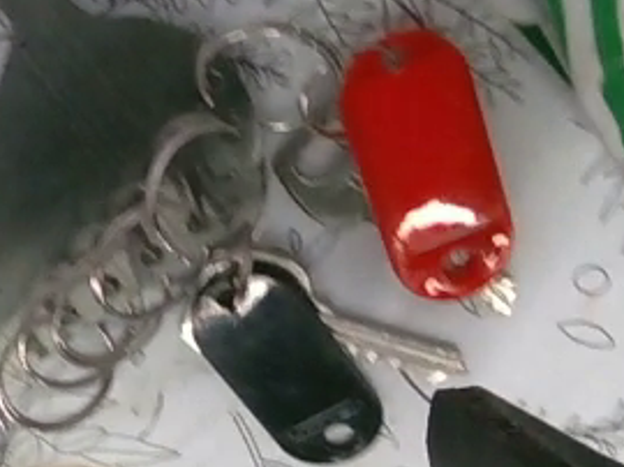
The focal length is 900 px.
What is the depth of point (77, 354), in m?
0.173
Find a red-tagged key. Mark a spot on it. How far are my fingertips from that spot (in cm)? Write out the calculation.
Where the fingertips would meet: at (160, 402), depth ≈ 14.9 cm
Red-tagged key: at (412, 109), depth ≈ 14.3 cm
Ahead = object depth - fingertip depth = 14.3 - 14.9 = -0.6 cm
Right of the fingertips ≈ 4.0 cm
Down from the fingertips ≈ -4.7 cm
Total distance = √(ahead² + right² + down²) = √((-0.6)² + 4.0² + (-4.7)²) = 6.2 cm
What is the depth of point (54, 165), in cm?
15.5
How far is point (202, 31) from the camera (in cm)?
14.6
